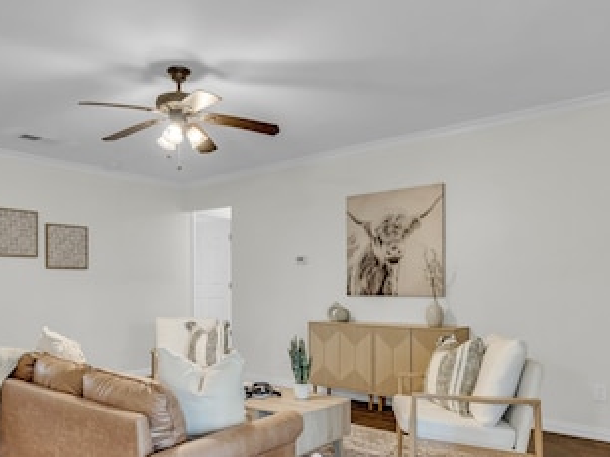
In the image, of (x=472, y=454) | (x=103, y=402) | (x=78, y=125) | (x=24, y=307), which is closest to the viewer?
(x=103, y=402)

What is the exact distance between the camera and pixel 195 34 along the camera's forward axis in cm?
304

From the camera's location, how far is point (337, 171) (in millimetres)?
5696

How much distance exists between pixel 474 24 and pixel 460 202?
202 centimetres

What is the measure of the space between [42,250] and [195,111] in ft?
11.1

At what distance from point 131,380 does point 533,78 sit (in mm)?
3243

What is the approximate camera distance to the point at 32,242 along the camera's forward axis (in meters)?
5.62

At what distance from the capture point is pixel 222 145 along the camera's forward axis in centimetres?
538

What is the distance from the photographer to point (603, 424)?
3973 millimetres

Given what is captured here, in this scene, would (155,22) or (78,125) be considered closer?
(155,22)

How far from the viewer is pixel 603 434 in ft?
13.0

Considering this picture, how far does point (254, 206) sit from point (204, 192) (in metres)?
0.97

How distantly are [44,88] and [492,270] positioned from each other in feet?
12.4

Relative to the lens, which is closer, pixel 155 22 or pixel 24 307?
pixel 155 22

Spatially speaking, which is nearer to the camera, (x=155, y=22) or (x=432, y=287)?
(x=155, y=22)

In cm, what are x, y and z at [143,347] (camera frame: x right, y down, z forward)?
(-211, 156, 660)

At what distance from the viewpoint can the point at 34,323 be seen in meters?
5.56

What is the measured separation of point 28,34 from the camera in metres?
3.01

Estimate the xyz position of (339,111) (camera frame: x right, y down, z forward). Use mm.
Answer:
(258, -900, 4418)

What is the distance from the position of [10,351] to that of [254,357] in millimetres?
3569

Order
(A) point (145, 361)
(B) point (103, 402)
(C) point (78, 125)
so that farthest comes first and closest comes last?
(A) point (145, 361) > (C) point (78, 125) > (B) point (103, 402)

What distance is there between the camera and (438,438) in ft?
9.65

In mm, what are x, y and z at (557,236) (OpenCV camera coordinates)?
(1958, 94, 4309)
